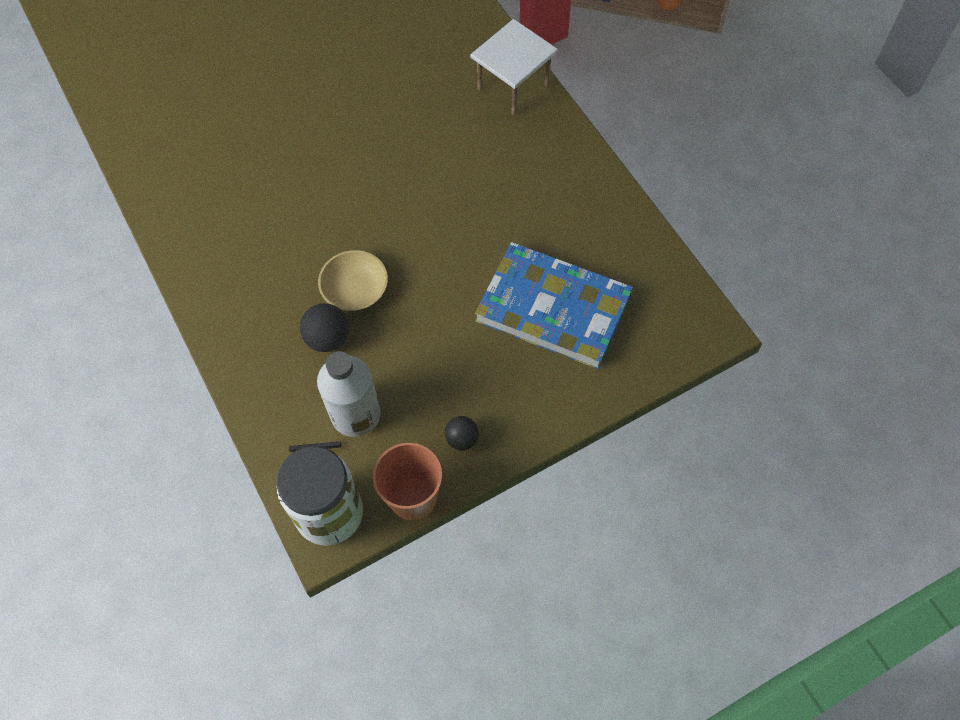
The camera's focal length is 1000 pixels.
| distance camera to the bottle at pixel (349,394) | 1.16 m. |
| camera-to-ball at pixel (461,433) distance | 1.22 m. |
| the bowl at pixel (352,280) z-depth | 1.36 m. |
| closer: pixel (603,310) or pixel (254,515) | Pixel (603,310). |
| measured distance the bottle at pixel (349,394) to the ball at pixel (461,433) | 0.15 m. |
| the book at pixel (554,305) distance from viewpoint | 1.31 m. |
